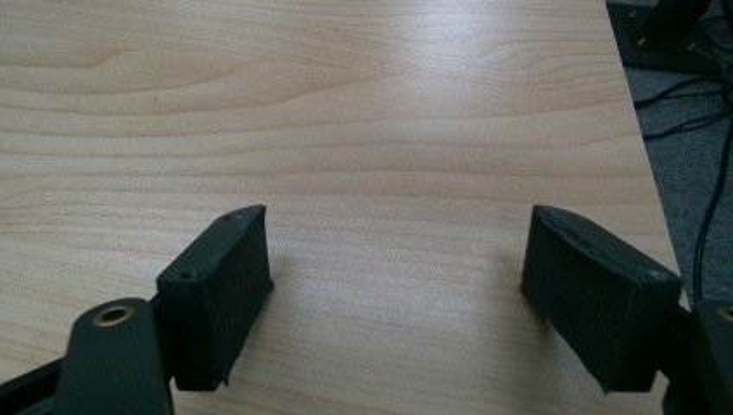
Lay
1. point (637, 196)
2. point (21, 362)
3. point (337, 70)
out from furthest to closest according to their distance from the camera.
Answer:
point (337, 70)
point (637, 196)
point (21, 362)

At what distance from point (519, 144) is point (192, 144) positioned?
0.371ft

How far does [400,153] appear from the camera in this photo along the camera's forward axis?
128 millimetres

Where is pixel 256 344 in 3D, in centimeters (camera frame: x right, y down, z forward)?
(-2.8, 3.6, 9.8)

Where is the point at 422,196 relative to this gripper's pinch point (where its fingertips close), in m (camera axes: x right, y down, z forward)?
(0.009, -0.010, 0.007)

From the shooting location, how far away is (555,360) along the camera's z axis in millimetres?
96

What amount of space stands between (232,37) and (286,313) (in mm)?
120

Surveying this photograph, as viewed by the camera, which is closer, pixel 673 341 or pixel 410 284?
pixel 673 341

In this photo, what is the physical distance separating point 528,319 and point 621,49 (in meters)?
1.376

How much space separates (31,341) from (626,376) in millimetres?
138

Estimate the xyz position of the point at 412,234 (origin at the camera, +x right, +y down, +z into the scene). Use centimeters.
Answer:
(1.4, 0.8, 11.3)

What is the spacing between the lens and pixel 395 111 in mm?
137

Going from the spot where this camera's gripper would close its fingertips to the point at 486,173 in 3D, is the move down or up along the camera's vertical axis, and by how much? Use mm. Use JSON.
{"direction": "up", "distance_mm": 18}

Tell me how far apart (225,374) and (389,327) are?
4.5 centimetres

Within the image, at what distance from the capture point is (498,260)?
4.30 inches

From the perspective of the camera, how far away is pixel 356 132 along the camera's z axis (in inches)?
5.21

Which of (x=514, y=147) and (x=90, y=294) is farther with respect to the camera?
(x=514, y=147)

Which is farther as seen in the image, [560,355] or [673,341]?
[560,355]

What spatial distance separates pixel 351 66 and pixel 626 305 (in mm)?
123

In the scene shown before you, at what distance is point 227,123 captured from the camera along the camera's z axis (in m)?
0.135

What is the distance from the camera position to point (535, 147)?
0.129 metres

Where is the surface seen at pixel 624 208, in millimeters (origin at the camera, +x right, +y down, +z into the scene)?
(81, 0, 117)

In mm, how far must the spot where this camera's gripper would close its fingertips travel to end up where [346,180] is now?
24

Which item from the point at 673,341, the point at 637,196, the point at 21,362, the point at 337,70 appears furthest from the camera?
the point at 337,70

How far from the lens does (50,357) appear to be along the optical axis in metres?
0.097

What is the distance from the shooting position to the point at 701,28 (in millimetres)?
1175

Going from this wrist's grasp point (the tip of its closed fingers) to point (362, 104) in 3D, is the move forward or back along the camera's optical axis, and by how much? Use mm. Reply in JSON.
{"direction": "forward", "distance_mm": 26}
